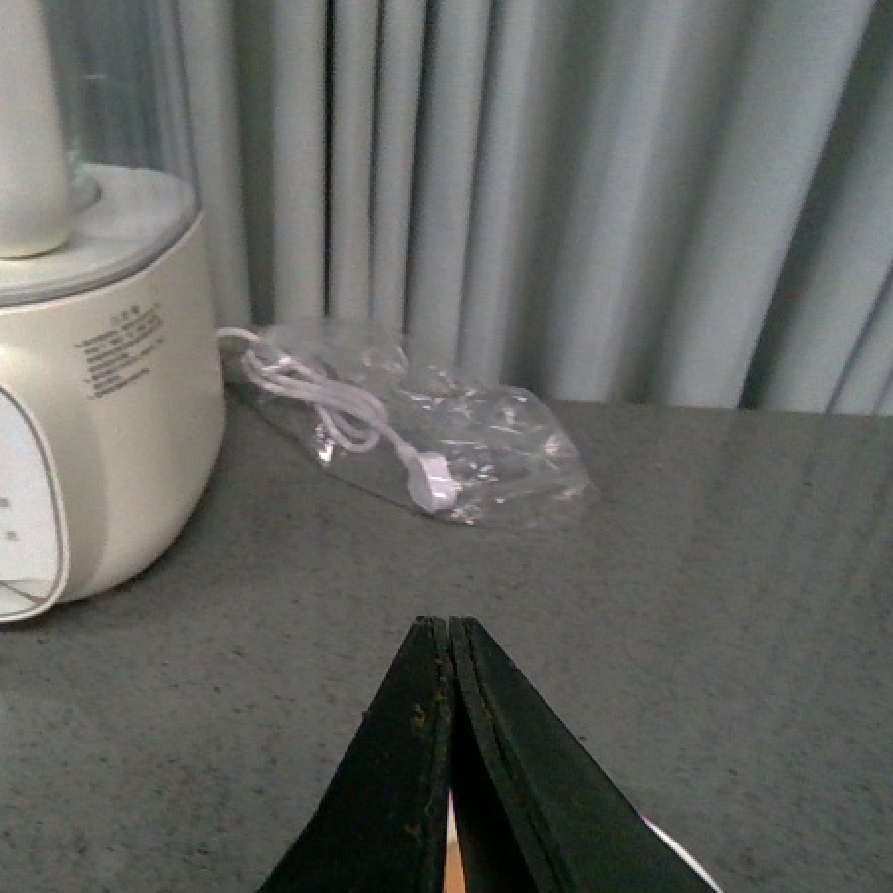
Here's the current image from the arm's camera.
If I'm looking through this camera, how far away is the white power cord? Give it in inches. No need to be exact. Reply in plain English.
Along the camera's viewing axis, the white power cord is 20 inches out.
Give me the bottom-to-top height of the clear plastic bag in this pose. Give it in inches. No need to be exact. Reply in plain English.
As it sits, the clear plastic bag is 2 inches tall.
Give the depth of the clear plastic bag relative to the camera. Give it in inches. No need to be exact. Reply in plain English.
From the lens, the clear plastic bag is about 18 inches away.
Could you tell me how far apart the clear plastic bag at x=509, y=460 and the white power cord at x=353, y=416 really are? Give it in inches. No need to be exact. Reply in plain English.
Taking depth into account, the clear plastic bag at x=509, y=460 and the white power cord at x=353, y=416 are 4 inches apart.
